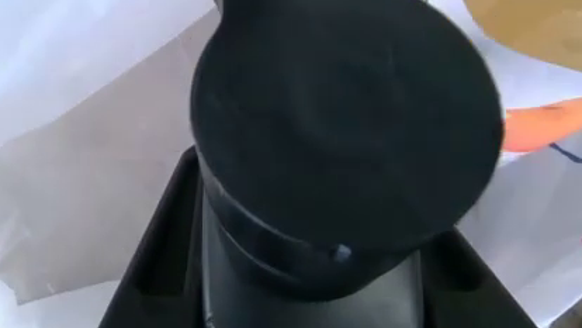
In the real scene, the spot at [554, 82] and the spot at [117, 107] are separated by 16.3 cm, point to point.
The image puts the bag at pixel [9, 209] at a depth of 17.7 cm.
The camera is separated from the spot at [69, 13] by 12.1 cm.
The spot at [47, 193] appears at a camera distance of 18.3 cm.
